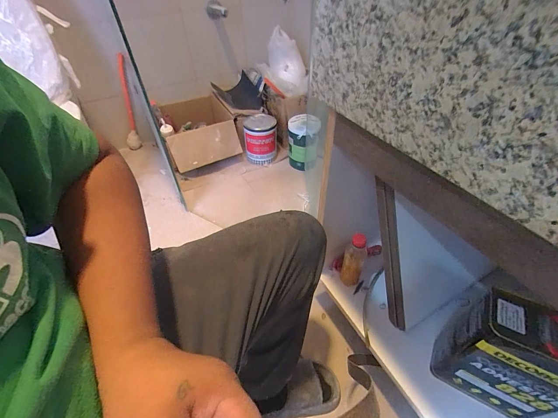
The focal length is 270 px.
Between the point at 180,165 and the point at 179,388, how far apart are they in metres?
1.182

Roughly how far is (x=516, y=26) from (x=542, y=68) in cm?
3.3

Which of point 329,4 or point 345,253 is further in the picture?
point 345,253

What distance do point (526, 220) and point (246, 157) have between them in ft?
4.049

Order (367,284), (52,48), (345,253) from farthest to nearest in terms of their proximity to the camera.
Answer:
(52,48)
(367,284)
(345,253)

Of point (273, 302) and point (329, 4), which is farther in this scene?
point (273, 302)

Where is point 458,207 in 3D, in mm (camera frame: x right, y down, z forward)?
(192, -1, 292)

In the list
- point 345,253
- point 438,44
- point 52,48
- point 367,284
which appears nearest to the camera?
point 438,44

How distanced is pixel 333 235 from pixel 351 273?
0.157 m

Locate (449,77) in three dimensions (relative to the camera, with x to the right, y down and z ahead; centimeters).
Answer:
(14.4, -11.1, 22.9)

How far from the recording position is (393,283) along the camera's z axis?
0.565 metres

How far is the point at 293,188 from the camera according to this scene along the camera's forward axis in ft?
4.115

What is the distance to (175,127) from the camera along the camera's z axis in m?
1.281

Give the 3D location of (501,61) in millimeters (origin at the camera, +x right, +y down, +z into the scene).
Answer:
(159, -105, 195)

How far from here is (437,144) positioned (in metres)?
0.261

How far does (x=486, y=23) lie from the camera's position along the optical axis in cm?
19.5

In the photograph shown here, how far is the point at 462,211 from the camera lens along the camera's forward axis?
0.289 meters

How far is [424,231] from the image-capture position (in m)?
0.526

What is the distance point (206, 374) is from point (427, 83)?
30.0 cm

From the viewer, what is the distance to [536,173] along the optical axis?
20.1 centimetres

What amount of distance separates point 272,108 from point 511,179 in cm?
128.4

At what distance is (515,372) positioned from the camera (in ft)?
1.379
